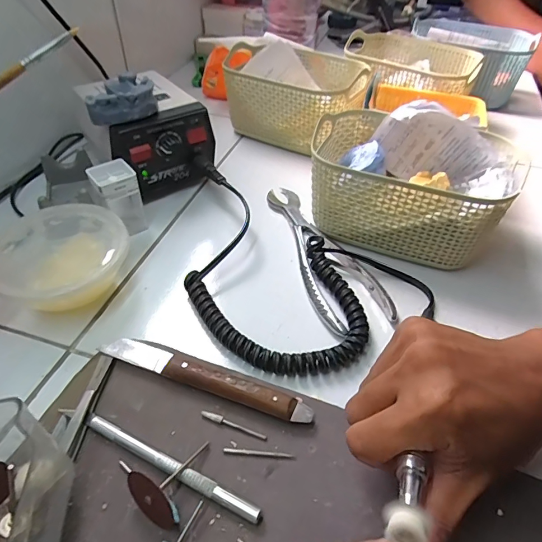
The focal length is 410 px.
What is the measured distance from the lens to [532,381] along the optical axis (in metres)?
0.208

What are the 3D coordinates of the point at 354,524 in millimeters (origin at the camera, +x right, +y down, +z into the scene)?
(45, 137, 220)

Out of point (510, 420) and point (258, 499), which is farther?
point (258, 499)

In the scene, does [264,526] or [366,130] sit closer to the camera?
[264,526]

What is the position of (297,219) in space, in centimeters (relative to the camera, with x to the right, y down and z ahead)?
(2.5, -5.1, 39.9)

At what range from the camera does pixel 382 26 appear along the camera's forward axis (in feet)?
2.711

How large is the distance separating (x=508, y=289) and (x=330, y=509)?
0.799ft

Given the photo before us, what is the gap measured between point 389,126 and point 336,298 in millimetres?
183

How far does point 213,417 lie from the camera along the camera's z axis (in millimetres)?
259

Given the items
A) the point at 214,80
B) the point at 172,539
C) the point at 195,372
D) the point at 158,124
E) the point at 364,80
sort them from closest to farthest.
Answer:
the point at 172,539
the point at 195,372
the point at 158,124
the point at 364,80
the point at 214,80

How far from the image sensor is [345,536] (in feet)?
0.708

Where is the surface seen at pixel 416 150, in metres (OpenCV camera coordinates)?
(0.143, -0.118, 0.399)

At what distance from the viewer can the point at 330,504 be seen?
0.742 feet

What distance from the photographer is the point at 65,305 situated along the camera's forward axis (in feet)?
1.001

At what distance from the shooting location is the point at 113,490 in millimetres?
229

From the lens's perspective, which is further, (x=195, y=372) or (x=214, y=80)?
(x=214, y=80)

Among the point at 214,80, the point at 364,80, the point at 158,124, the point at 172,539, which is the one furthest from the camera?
the point at 214,80

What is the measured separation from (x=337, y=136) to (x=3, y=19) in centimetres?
36.8

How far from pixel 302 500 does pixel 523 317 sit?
23.5 cm

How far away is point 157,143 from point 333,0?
0.872m

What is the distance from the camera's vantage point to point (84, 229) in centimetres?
35.5

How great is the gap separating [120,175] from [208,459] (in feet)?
0.841

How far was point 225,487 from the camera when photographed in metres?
0.229
